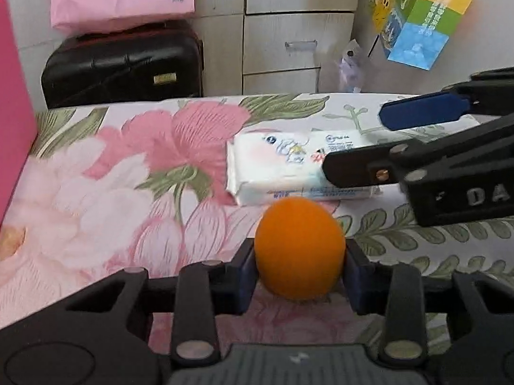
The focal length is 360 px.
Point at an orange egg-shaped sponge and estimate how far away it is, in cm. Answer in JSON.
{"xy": [298, 239], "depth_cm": 12.0}
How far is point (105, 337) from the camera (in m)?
0.058
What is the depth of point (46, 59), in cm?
72.3
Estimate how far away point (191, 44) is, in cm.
69.6
